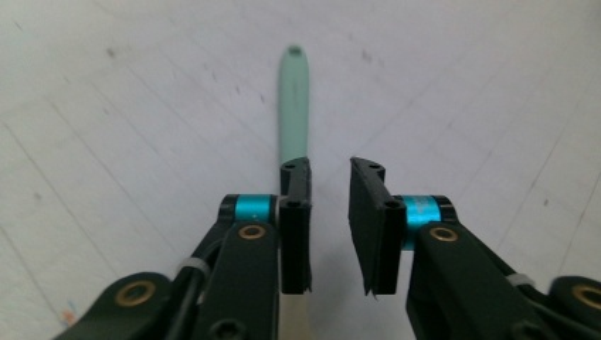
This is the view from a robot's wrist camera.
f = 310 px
<question>Less than 70 mm between the lens and the handle at 295,99?
a) No
b) Yes</question>
<answer>a</answer>
<question>Less than 100 mm between the lens and the point at 343,163?
a) Yes
b) No</question>
<answer>b</answer>
<question>Less than 50 mm between the lens and the point at 362,250?
a) Yes
b) No</question>
<answer>b</answer>
